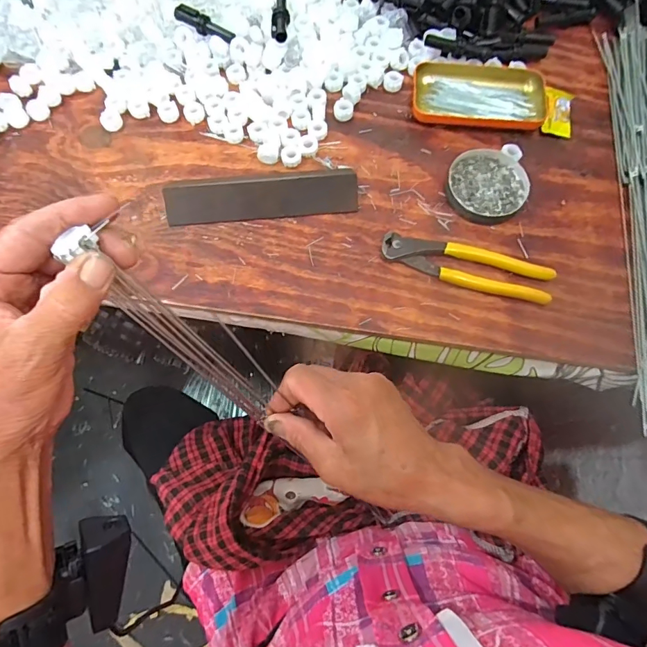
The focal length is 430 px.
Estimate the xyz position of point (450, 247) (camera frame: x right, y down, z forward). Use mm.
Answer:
(126, -75, 421)

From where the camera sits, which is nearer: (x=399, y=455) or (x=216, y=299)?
(x=399, y=455)

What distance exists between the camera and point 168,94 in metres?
0.481

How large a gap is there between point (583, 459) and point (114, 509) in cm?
105.0

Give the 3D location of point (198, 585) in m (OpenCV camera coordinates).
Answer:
(-0.143, 0.300, 0.488)

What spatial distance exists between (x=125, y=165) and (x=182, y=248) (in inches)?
4.80

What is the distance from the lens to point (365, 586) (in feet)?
1.099

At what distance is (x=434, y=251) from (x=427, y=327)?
0.256 feet

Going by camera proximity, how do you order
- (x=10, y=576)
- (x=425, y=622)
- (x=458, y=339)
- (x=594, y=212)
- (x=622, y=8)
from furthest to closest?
1. (x=622, y=8)
2. (x=594, y=212)
3. (x=458, y=339)
4. (x=425, y=622)
5. (x=10, y=576)

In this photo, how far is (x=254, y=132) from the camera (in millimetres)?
468

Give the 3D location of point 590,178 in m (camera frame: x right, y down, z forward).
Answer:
(0.291, -0.158, 0.465)

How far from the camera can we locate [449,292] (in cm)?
41.9

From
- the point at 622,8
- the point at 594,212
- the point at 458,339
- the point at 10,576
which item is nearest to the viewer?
the point at 10,576

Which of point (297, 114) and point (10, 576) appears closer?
point (10, 576)

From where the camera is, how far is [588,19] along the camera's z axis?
531 millimetres

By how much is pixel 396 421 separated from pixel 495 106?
1.307ft

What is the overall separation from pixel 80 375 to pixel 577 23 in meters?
1.246

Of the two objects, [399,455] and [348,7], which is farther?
[348,7]

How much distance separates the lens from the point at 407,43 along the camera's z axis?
501 mm

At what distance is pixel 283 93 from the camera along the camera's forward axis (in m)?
0.477

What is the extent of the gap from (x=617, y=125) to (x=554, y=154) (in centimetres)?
7.5

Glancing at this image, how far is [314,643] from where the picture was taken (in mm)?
289

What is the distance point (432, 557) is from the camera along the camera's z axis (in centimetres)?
37.7
